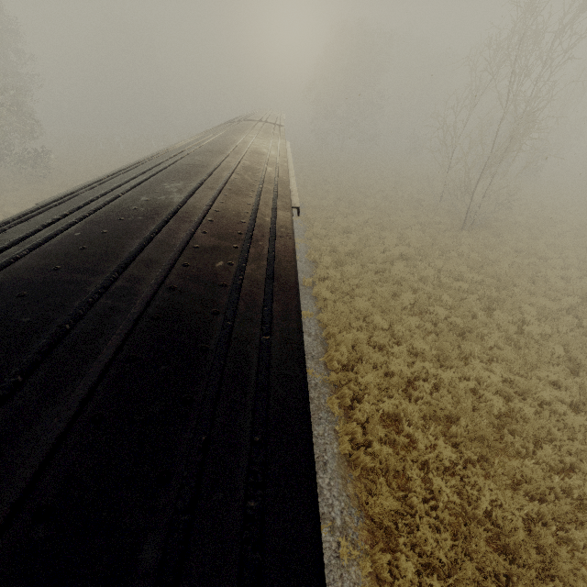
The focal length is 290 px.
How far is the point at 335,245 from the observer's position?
1485 centimetres

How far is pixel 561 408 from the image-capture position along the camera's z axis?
753 centimetres

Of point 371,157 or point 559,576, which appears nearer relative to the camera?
point 559,576

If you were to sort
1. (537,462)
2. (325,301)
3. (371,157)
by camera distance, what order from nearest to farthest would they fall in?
(537,462) → (325,301) → (371,157)

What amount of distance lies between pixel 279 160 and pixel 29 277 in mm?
5943

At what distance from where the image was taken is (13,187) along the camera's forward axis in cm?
2233

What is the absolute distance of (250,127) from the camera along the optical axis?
11.7 meters

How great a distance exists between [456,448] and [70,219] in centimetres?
798

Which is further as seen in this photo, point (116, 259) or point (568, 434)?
point (568, 434)

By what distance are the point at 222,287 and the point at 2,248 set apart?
191cm

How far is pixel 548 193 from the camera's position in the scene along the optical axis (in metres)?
24.1

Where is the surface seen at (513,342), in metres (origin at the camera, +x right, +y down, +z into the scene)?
(6.66, 1.49, 8.90)

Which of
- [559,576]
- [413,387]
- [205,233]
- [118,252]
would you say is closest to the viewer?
[118,252]

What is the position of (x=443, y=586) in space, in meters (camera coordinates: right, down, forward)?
(2.49, 4.87, 4.88)

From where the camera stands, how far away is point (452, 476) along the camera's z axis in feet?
20.9

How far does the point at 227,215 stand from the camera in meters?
3.36

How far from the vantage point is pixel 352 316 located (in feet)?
33.5

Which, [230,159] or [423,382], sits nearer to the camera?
[230,159]

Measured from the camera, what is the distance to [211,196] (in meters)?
3.83

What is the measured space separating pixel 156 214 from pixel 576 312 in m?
14.5
